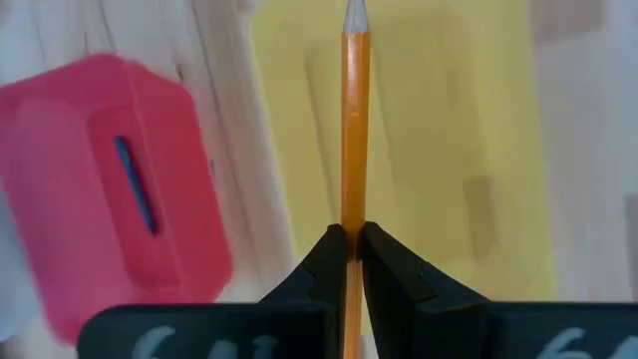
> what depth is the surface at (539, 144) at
202 mm
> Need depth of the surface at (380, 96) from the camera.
219 mm
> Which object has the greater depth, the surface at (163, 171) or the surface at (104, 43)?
the surface at (104, 43)
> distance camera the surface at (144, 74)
194 mm
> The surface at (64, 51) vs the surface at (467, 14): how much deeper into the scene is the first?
76 mm
